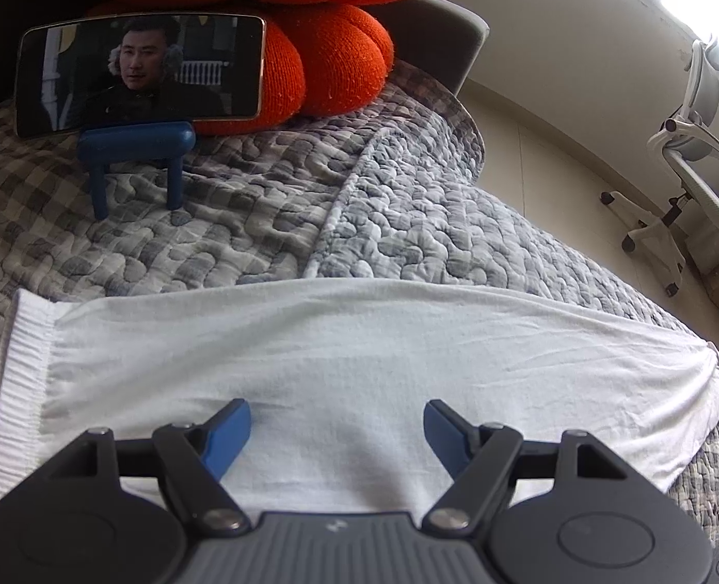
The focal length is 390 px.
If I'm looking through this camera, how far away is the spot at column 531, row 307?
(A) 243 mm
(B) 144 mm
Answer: (A)
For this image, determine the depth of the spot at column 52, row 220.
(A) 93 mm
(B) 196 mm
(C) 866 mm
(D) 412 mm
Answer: (B)
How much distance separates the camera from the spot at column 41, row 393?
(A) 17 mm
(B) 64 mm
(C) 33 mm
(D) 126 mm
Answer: (D)
